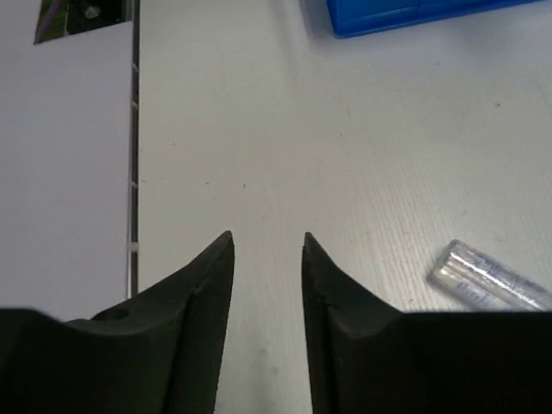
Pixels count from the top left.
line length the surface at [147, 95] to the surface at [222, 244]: 34.7 cm
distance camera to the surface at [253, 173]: 37.2 cm
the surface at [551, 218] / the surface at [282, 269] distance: 21.7 cm
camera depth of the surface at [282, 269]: 33.2 cm
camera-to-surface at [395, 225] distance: 33.1 cm
